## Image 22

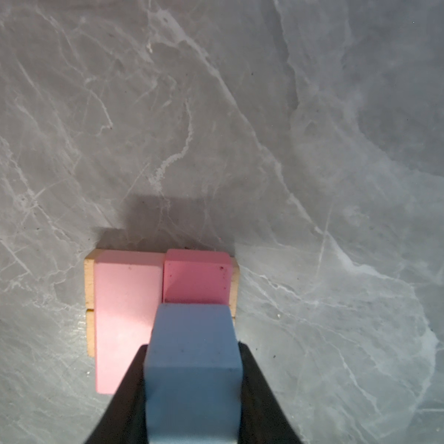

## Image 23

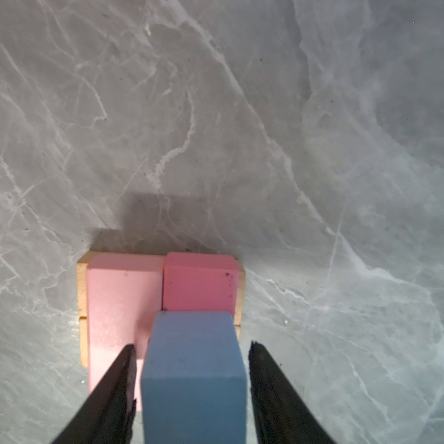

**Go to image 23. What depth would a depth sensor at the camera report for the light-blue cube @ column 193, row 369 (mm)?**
That's 70 mm.

